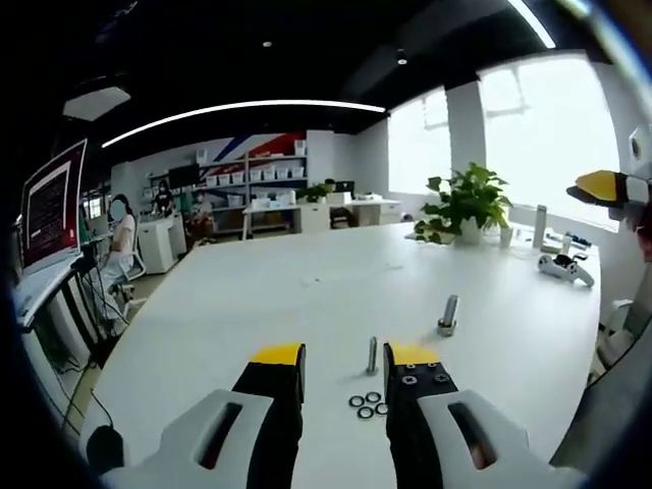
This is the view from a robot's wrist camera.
Q: Using depth, how far is the spot at 286,150 from the spot at 284,154, in m? Tell me briefly.
A: Close to 0.13 m.
Q: Can you tell me whether the spot at 455,119 or the spot at 284,154 is closer to the camera? Tell me briefly.
A: The spot at 455,119, it seems.
Q: Along the viewing direction, how far away is the spot at 361,65, in m? Answer in a sentence.
A: Its depth is about 2.67 m.
